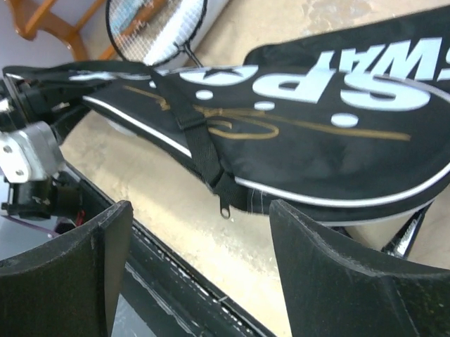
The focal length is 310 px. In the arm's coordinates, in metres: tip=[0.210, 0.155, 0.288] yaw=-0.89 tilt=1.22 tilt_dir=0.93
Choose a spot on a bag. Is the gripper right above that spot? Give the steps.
Bag: at (342, 143)
Going straight down, the gripper lands at: (333, 232)
Error right in the picture ≈ 0.051 m
Error up in the picture ≈ 0.052 m
Picture right, in the arm's axes = (cos(yaw), sin(yaw)) = (cos(-0.89), sin(-0.89)) = (0.629, -0.777)
Picture up, in the arm's axes = (-sin(yaw), cos(yaw)) = (0.777, 0.629)
Move = error right × picture right + error up × picture up = 0.051 × (0.629, -0.777) + 0.052 × (0.777, 0.629) = (0.072, -0.007) m
Goal = tip + move = (0.210, 0.155) + (0.072, -0.007) = (0.282, 0.148) m
Length of the move = √(0.072² + (-0.007)²) = 0.072 m
Lined up (within 0.02 m)? 0.072 ≥ 0.02, so no
